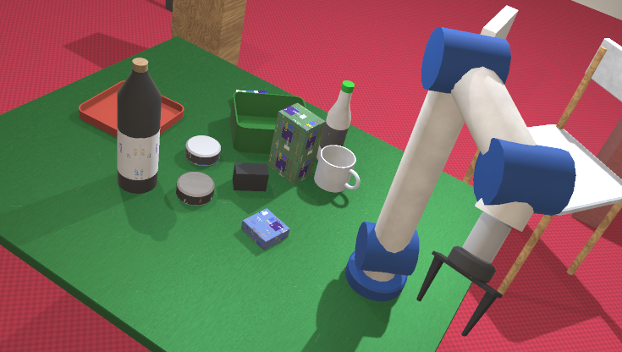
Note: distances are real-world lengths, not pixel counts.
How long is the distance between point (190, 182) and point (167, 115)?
1.001ft

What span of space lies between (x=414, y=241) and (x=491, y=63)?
42.5cm

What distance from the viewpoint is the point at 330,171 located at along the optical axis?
4.786 feet

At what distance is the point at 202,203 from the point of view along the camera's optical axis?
1362 mm

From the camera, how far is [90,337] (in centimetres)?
181.3

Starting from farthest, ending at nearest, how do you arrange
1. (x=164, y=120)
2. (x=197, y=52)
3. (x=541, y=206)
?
1. (x=197, y=52)
2. (x=164, y=120)
3. (x=541, y=206)

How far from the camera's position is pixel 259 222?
132.6 cm

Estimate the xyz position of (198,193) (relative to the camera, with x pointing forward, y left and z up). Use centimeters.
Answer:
(134.5, 25.0, -3.9)

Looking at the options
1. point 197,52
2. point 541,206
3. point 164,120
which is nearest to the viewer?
point 541,206

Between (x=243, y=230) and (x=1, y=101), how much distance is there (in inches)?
69.19

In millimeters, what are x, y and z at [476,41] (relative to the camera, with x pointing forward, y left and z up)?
(923, -252, 205)

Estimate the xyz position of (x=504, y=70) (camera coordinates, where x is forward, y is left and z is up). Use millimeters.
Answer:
(921, -295, 160)

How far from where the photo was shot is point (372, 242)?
1.192 m

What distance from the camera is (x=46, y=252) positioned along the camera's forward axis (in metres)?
1.182

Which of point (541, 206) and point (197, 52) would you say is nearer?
point (541, 206)

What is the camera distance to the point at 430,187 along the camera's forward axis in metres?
1.090

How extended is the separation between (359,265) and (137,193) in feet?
1.714

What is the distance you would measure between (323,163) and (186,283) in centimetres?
45.4

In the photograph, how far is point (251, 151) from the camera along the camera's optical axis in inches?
61.02

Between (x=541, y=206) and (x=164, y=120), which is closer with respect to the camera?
(x=541, y=206)

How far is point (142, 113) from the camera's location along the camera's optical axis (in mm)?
1223

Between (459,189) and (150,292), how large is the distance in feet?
2.825
